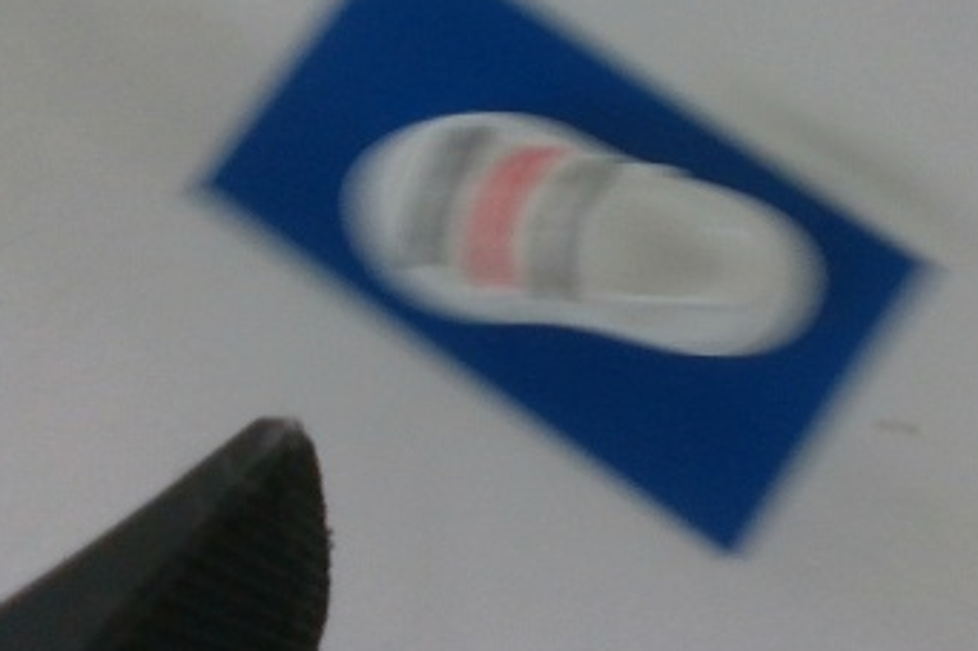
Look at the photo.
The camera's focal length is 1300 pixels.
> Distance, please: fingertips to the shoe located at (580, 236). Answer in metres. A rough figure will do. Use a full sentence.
The shoe located at (580, 236) lies roughly 0.24 metres from the fingertips.
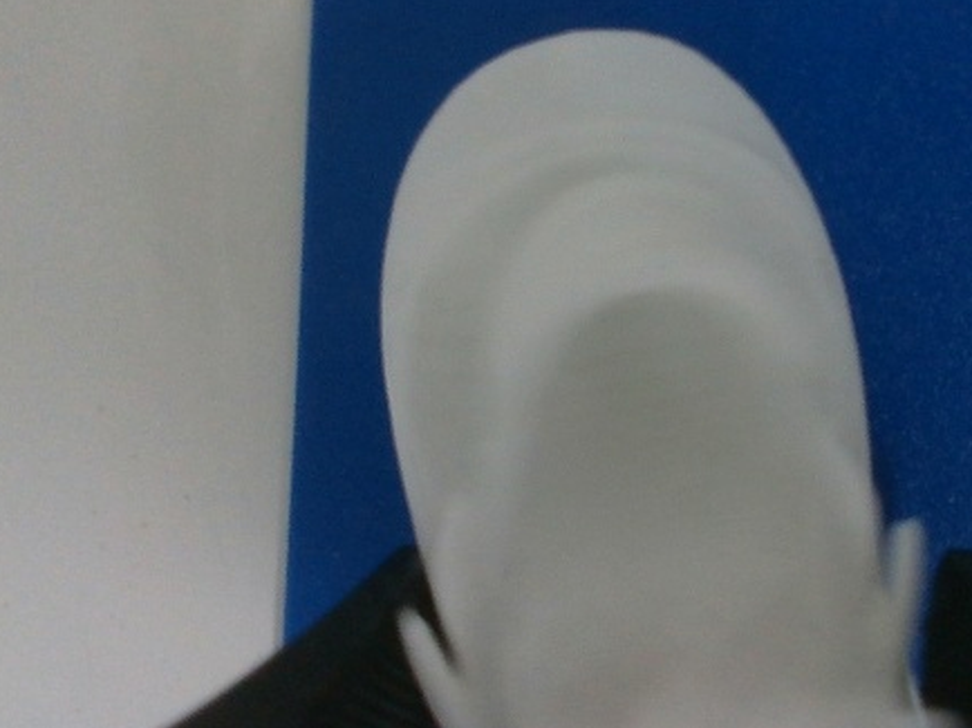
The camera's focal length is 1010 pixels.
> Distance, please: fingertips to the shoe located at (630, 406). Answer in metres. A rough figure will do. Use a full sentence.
The shoe located at (630, 406) lies roughly 0.03 metres from the fingertips.
